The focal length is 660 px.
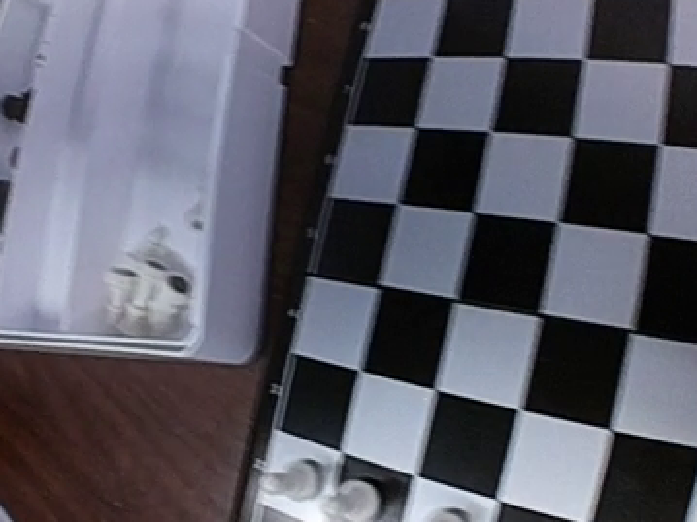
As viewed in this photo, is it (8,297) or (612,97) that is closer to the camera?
(612,97)

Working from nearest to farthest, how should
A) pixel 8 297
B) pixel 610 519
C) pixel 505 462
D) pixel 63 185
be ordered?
pixel 610 519 < pixel 505 462 < pixel 8 297 < pixel 63 185

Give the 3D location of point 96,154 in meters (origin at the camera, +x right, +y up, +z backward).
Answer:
(-0.137, 0.057, -0.336)

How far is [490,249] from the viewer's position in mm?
227

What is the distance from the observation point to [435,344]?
23.0 cm

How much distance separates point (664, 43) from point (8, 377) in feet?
1.365

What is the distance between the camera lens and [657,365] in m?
0.189

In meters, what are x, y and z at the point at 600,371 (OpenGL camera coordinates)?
(0.080, -0.035, -0.198)

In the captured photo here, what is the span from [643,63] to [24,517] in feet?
1.361

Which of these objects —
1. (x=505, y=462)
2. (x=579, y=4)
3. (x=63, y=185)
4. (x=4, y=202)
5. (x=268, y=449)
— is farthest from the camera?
(x=4, y=202)

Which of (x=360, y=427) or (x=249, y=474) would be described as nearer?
(x=360, y=427)

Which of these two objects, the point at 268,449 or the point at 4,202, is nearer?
the point at 268,449

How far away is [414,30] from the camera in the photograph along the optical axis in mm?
264

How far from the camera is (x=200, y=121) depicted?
337 mm

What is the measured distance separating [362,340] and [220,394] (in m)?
0.088

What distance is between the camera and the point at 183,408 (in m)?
0.307

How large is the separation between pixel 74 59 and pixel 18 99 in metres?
0.060

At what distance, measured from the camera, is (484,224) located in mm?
230

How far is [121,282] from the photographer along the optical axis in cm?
32.0

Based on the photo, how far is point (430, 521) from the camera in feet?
0.706

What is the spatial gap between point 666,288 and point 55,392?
0.332 m

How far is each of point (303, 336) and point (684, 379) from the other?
5.65 inches

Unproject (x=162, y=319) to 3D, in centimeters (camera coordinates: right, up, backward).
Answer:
(-9.0, -2.8, -31.0)
